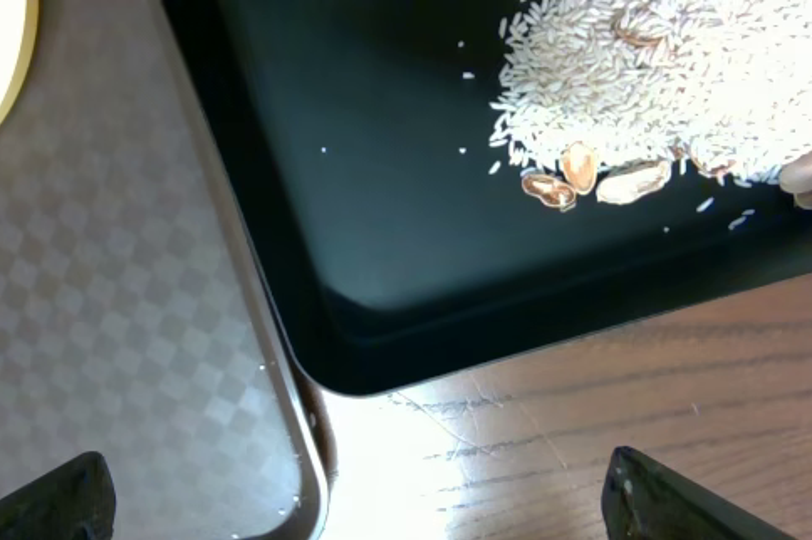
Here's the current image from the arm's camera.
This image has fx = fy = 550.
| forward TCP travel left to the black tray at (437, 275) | 5.6 in |
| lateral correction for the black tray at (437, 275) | right |
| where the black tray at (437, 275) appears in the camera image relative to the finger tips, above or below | above |
